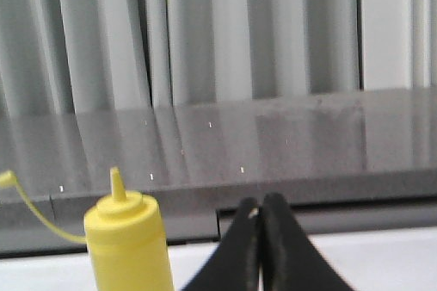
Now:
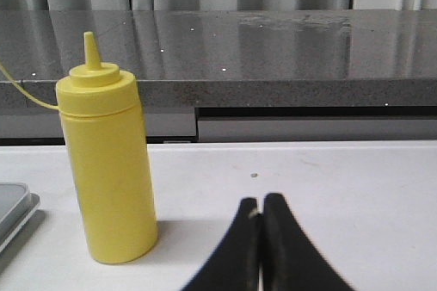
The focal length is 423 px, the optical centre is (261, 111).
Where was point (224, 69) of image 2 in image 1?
[242, 168]
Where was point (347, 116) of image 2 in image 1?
[368, 209]
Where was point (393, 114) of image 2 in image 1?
[415, 204]
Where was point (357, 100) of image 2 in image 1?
[376, 193]
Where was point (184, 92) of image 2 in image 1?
[205, 196]
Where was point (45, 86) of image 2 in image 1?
[72, 201]
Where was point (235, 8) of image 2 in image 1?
[250, 95]
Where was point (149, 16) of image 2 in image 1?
[169, 113]
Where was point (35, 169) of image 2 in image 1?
[62, 286]
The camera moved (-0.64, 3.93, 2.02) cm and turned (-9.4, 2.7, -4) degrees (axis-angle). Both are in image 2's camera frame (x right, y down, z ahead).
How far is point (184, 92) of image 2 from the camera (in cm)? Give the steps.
In image 1: (205, 196)
Lens distortion: small
Corrected for the turn = (205, 196) rotated by (9.4, -2.7, 4) degrees = (182, 121)
Shift in y = 121 - 92 = 29 px
Pixels from centre = 121 - 111 = 10 px
Depth = (focal length * move down - pixels from centre * move ahead) / shift = (423 * 3.93 - 10 * 2.02) / 29 = (1662.39 - 20.2) / 29 = 1642.19 / 29 = 56.6 cm
